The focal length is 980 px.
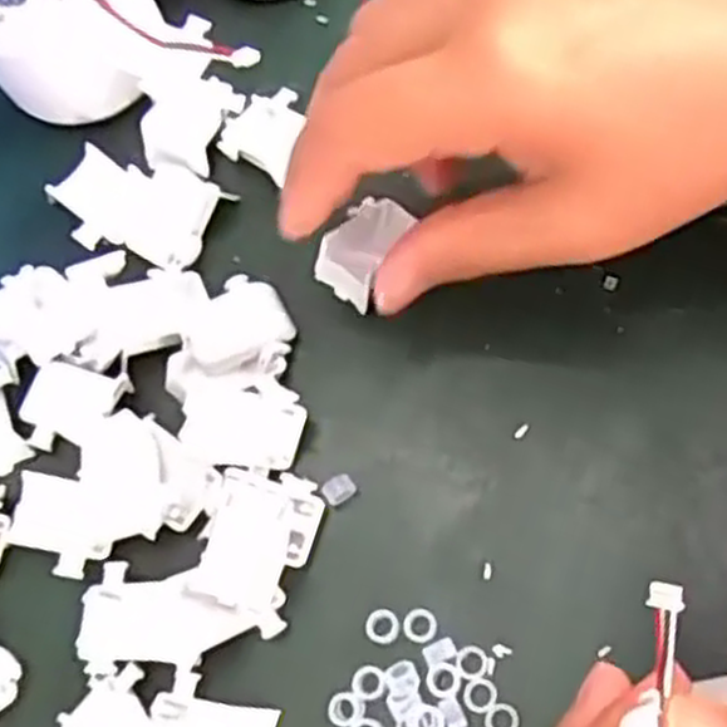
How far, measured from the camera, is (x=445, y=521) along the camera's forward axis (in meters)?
0.28

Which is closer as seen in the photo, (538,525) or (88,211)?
(538,525)

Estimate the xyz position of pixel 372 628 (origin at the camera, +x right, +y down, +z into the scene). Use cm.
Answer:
(0.3, 7.2, 26.9)

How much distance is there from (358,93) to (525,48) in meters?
0.04

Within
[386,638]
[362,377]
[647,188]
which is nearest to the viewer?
[647,188]

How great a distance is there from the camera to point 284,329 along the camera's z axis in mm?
301

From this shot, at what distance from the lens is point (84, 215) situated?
0.32 m

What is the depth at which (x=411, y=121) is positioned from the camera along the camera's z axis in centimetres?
22.6

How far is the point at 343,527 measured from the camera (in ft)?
0.93

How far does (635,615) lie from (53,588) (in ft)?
0.53

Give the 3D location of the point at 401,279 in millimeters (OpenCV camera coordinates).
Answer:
(11, -23, 266)

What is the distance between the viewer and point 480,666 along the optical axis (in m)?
0.26

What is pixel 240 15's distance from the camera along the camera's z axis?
352 millimetres

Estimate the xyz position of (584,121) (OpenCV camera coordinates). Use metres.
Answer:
(0.050, -0.054, 0.217)

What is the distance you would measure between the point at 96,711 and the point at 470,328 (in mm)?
149

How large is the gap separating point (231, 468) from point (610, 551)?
109 millimetres

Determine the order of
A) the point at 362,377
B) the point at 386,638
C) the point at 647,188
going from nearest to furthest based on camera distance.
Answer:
the point at 647,188
the point at 386,638
the point at 362,377

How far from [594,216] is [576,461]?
7.6 cm

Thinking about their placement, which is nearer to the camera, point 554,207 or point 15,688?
point 554,207

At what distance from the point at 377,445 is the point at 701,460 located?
93 millimetres

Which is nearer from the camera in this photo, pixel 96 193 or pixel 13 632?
pixel 13 632

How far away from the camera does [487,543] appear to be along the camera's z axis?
27.4 centimetres

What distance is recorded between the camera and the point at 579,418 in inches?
11.06
